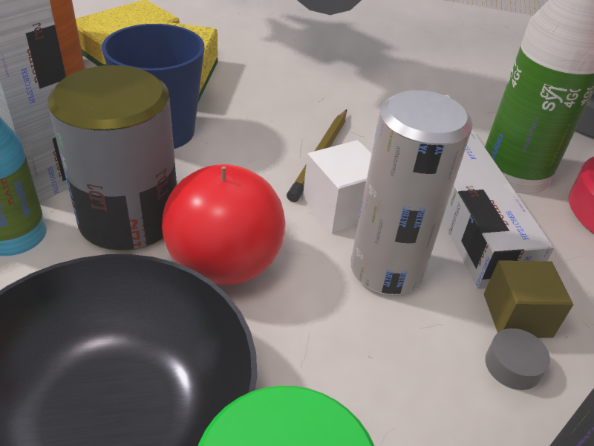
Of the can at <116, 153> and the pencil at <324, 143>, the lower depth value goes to the can.
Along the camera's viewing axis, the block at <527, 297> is thirty-seven centimetres out.
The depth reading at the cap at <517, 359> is thirty-six centimetres.
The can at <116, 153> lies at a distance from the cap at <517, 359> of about twenty-seven centimetres.
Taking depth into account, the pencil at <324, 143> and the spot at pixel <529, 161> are seventeen centimetres apart.
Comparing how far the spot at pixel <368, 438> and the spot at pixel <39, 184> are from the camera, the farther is the spot at pixel <39, 184>.
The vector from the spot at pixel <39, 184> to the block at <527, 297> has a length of thirty-five centimetres.
